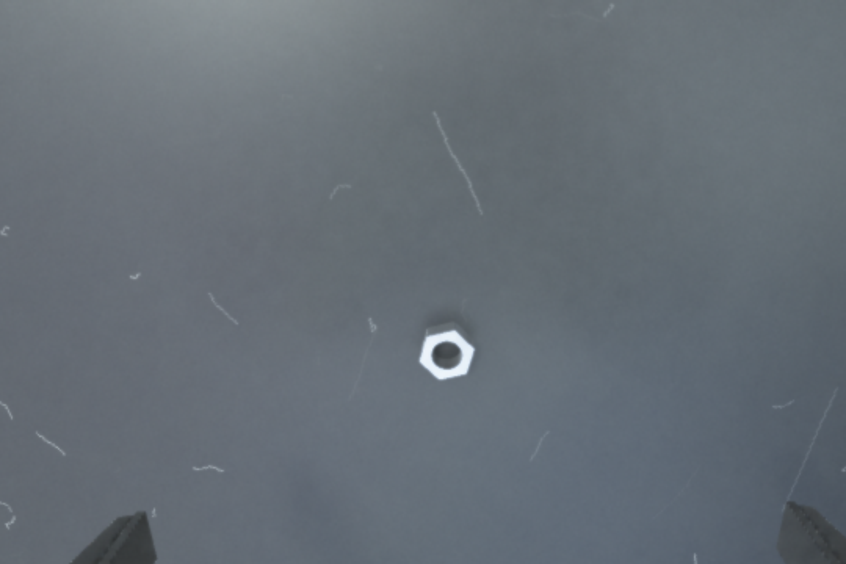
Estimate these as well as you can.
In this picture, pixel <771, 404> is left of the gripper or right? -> Right.
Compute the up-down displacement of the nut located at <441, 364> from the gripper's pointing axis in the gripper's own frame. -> 0.9 cm up.
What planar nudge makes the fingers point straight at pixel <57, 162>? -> 7.2 cm left / 4.8 cm up.
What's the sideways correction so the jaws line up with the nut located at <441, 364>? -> 0.6 cm left.
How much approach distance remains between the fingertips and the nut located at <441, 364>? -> Around 4.3 cm.
